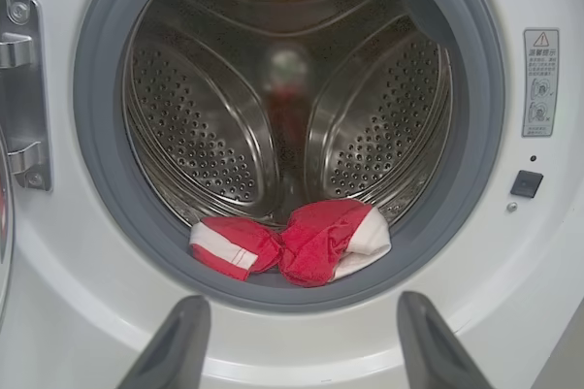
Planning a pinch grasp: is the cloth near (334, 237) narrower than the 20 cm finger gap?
yes

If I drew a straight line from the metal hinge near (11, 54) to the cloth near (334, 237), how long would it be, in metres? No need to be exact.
Estimated: 0.30 m.

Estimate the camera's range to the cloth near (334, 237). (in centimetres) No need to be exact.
Somewhere near 46 cm.

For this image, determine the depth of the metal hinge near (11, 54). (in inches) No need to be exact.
12 in from the camera.

